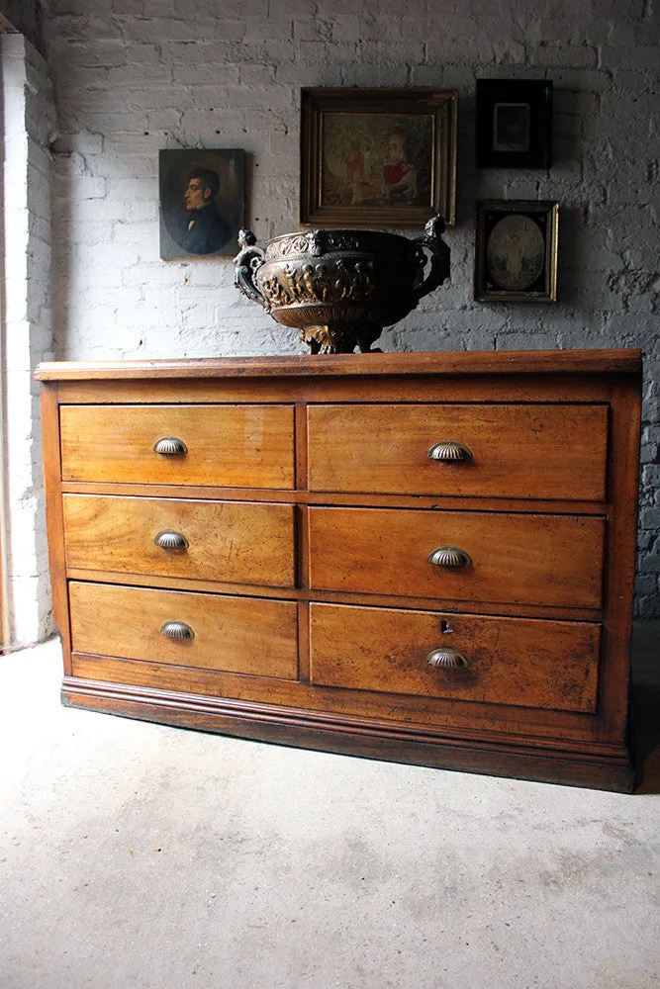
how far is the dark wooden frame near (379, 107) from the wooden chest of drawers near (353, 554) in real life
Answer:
The Euclidean distance from the wooden chest of drawers near (353, 554) to the dark wooden frame near (379, 107) measures 1.59m.
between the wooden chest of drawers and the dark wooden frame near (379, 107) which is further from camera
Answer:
Of the wooden chest of drawers and the dark wooden frame near (379, 107), the more distant from the viewpoint is the dark wooden frame.
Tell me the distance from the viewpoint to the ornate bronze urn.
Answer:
Measured from the camera, the ornate bronze urn is 2.04m away.
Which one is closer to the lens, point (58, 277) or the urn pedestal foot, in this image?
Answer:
Of point (58, 277) and the urn pedestal foot, the shallower in depth is the urn pedestal foot.
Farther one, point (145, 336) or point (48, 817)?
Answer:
Of point (145, 336) and point (48, 817), the one farther from the camera is point (145, 336).
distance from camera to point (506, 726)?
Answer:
The picture puts point (506, 726) at a depth of 1.91m.
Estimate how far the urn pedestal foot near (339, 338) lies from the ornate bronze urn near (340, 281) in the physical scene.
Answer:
Measured point to point, the ornate bronze urn near (340, 281) and the urn pedestal foot near (339, 338) are 0.16m apart.
